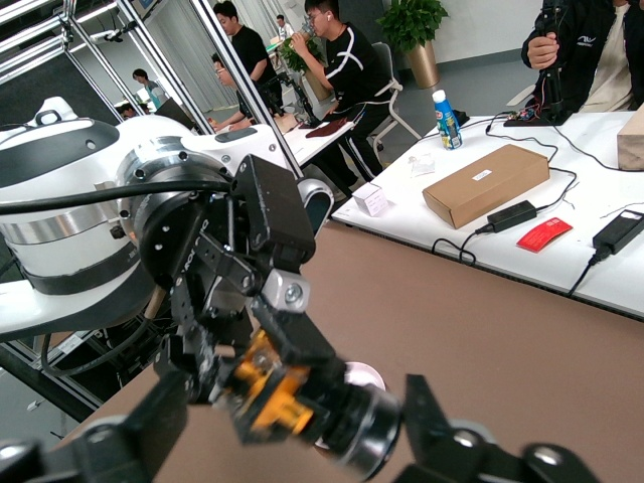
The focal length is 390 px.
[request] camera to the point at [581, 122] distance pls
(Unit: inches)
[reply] 49.4 in
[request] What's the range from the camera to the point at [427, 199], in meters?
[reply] 1.243 m
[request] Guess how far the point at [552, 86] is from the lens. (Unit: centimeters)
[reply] 131.3 cm
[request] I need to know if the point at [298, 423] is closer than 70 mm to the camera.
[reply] No
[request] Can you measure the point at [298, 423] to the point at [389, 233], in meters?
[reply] 1.106 m
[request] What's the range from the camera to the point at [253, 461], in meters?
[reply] 0.806 m
